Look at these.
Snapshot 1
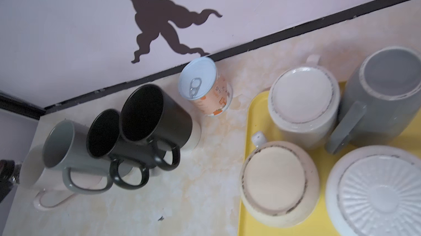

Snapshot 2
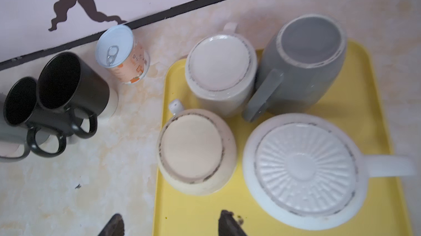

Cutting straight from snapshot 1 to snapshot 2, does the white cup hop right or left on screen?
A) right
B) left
B)
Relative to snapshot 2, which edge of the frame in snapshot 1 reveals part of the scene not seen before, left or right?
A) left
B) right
A)
